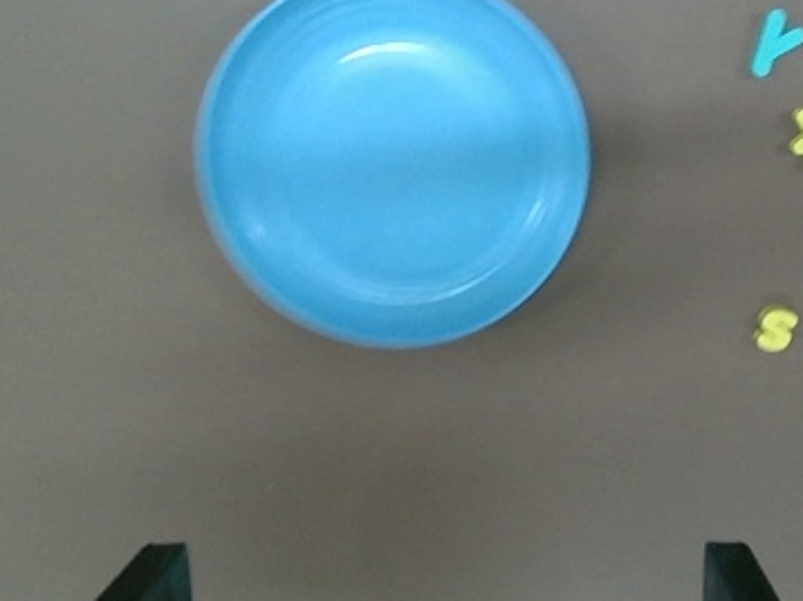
In the left-right direction, the blue plate at (391,144) is displaced from the claw by 5cm left.
Seen from the wrist camera, the blue plate at (391,144) sits off the gripper axis vertically, at 8cm up.
Looking through the camera, the blue plate at (391,144) is about 46cm away.
